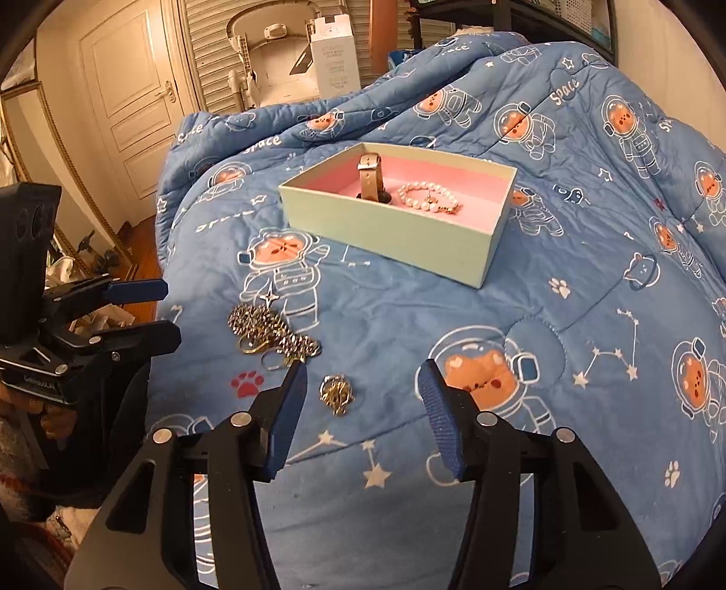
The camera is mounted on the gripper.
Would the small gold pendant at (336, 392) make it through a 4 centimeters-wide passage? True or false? true
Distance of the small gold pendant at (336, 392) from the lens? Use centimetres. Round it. 15
